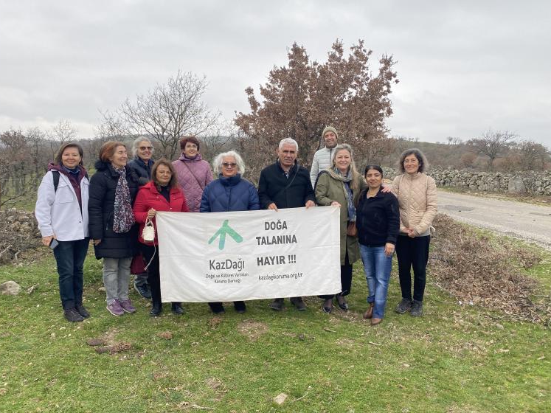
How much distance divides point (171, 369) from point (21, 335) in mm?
2124

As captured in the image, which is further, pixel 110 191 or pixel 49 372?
pixel 110 191

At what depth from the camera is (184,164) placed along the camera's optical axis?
578 centimetres

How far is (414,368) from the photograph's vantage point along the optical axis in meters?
4.01

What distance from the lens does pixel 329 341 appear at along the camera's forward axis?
14.7 feet

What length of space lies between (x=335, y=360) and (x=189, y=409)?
1.66 meters

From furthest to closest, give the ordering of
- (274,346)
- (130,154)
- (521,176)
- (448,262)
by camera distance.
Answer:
(521,176)
(448,262)
(130,154)
(274,346)

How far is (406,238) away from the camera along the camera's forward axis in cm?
520

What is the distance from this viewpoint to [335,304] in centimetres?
573

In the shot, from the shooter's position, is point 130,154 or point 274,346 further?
point 130,154

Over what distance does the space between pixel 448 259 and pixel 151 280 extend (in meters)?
6.00

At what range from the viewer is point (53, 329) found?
4559 mm

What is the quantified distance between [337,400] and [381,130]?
925 cm

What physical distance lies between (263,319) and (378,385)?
1813 millimetres

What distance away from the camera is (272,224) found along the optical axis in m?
5.01

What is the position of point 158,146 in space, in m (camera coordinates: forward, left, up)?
(17.16, 5.58, 2.86)

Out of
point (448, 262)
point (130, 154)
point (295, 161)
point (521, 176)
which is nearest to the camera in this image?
point (295, 161)

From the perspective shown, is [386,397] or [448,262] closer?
[386,397]

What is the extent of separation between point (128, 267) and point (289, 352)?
2482 millimetres

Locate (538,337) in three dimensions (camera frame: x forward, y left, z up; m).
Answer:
(4.79, -3.36, -1.67)

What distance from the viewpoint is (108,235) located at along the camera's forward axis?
463 centimetres

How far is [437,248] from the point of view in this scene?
8784 mm

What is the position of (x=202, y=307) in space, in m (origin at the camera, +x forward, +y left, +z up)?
(5.40, 1.09, -1.51)
